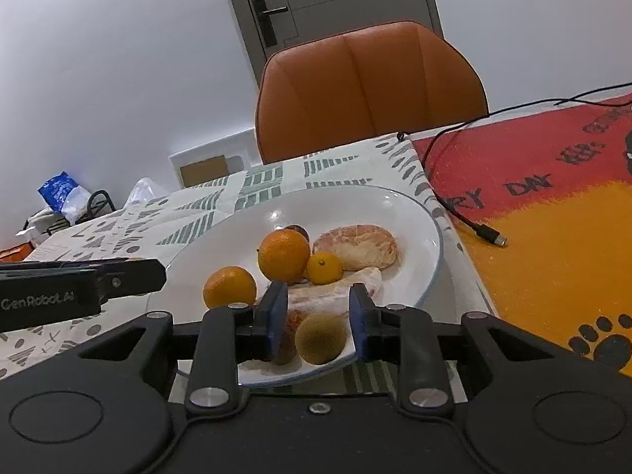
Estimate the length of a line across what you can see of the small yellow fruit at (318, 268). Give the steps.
Actual span ≈ 2.5 cm
Endpoints: (305, 268), (342, 268)
Span in the image = 342 - 305 = 37 px
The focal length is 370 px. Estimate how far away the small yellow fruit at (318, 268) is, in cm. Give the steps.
Depth = focal length × actual span / span in the image = 370 × 2.5 / 37 = 25.0 cm
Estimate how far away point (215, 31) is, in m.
1.542
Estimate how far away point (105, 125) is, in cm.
170.2
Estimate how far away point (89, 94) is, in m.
1.626
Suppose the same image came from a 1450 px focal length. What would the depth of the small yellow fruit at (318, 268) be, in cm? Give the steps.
Depth = focal length × actual span / span in the image = 1450 × 2.5 / 37 = 98.0 cm
